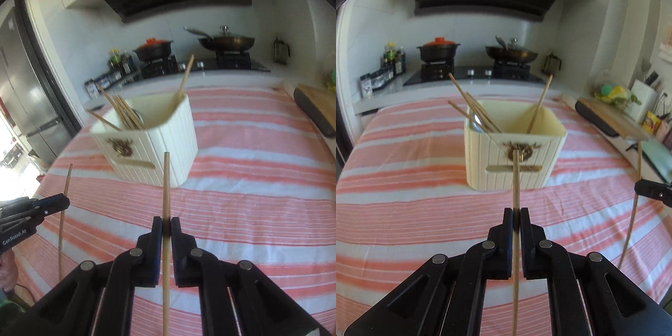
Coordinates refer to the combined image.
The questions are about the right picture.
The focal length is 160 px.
### Which of the spot at (543, 141) and the chopstick at pixel (515, 178) is at the greater distance from the camera? Format: JSON
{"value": "spot at (543, 141)"}

### the depth at the spot at (579, 175)? (in m) Round it. Format: JSON
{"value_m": 0.36}

### closer one? the spot at (534, 58) / the spot at (436, 142)
Format: JSON
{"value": "spot at (436, 142)"}

### how much farther is the spot at (487, 84) compared to the spot at (429, 221)
(in m) Round it. Format: JSON
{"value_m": 0.38}

### What depth does the camera see the spot at (468, 141) at? (in m) Round it. Format: JSON
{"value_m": 0.23}

